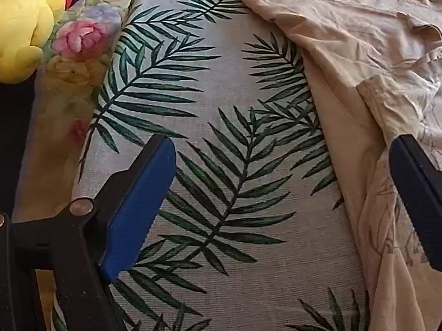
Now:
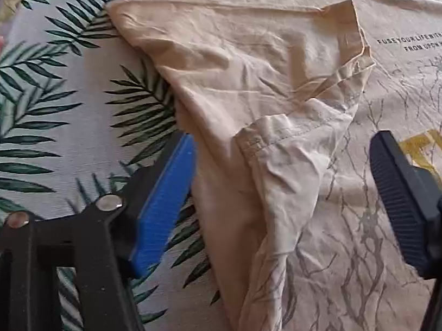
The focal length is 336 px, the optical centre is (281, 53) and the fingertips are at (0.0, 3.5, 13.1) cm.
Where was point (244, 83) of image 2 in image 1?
[357, 56]
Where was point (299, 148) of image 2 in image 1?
[405, 96]
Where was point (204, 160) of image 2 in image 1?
[331, 100]
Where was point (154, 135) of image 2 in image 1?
[287, 84]
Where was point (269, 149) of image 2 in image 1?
[384, 94]
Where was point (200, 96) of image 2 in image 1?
[329, 57]
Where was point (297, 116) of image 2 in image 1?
[399, 81]
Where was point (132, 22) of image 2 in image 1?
[264, 2]
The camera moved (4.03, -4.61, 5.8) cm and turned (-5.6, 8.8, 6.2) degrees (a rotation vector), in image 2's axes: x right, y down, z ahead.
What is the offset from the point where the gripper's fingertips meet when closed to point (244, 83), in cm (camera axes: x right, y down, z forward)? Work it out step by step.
Match in image 1: (357, 56)
Lens distortion: small
Corrected for the turn = (357, 56) rotated by (5.6, -8.8, -6.2) degrees = (303, 18)
Disparity in y = 18 - 83 = -65 px
Pixels from centre = 18 - 53 = -35 px
Depth = (focal length * move down - pixels from centre * move ahead) / disparity = (336 * (-4.61) - (-35) * 5.8) / (-65) = (-1548.96 - (-203)) / (-65) = -1345.96 / (-65) = 20.7 cm
Right of the camera = (x - centre x) * depth / focal length = (244 - 281) * 20.7 / 336 = -2.3 cm
Down from the camera = (y - centre y) * depth / focal length = (83 - 53) * 20.7 / 336 = 1.8 cm
From the fingertips = (right, down, depth) - fingertips = (-2.3, 1.8, 20.7) - (0.0, 3.5, 13.1) = (-2.3, -1.7, 7.6) cm
Would closing now pinch that exact spot? no
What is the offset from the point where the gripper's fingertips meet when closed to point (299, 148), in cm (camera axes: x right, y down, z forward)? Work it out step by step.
Match in image 1: (405, 96)
Lens distortion: small
Corrected for the turn = (405, 96) rotated by (5.6, -8.8, -6.2) degrees = (351, 52)
Disparity in y = 52 - 148 = -96 px
Pixels from centre = 52 - 53 = -1 px
Depth = (focal length * move down - pixels from centre * move ahead) / disparity = (336 * (-4.61) - (-1) * 5.8) / (-96) = (-1548.96 - (-5.8)) / (-96) = -1543.16 / (-96) = 16.1 cm
Right of the camera = (x - centre x) * depth / focal length = (299 - 281) * 16.1 / 336 = 0.9 cm
Down from the camera = (y - centre y) * depth / focal length = (148 - 53) * 16.1 / 336 = 4.6 cm
From the fingertips = (right, down, depth) - fingertips = (0.9, 4.6, 16.1) - (0.0, 3.5, 13.1) = (0.9, 1.1, 3.0) cm
Would closing now pinch that exact spot? no
